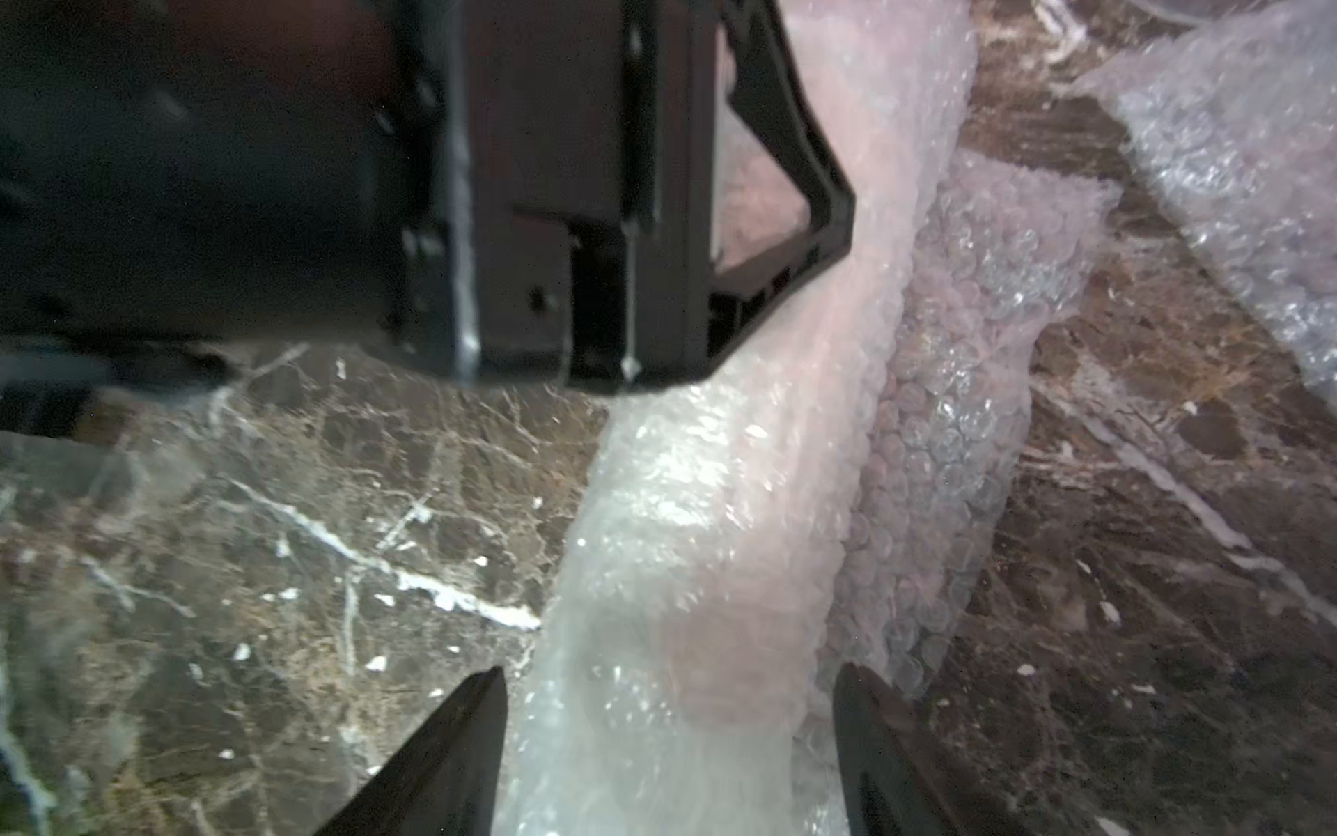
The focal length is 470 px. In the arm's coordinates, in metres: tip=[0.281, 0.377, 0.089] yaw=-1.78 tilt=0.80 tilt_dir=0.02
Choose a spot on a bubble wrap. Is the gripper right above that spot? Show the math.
Bubble wrap: at (657, 776)
Where the gripper would land: (682, 678)
Offset right in the picture ≈ -0.007 m
Offset up in the picture ≈ -0.021 m
Picture right, in the arm's axes = (cos(yaw), sin(yaw)) = (cos(-1.78), sin(-1.78)) = (-0.208, -0.978)
Picture up, in the arm's axes = (-sin(yaw), cos(yaw)) = (0.978, -0.208)
Move = offset right × picture right + offset up × picture up = -0.007 × (-0.208, -0.978) + (-0.021) × (0.978, -0.208) = (-0.019, 0.011) m
Target = tip + move = (0.281, 0.377) + (-0.019, 0.011) = (0.262, 0.388) m
Distance to move = √((-0.019)² + 0.011²) = 0.022 m
Lined up (within 0.02 m)? 0.022 ≥ 0.02, so no
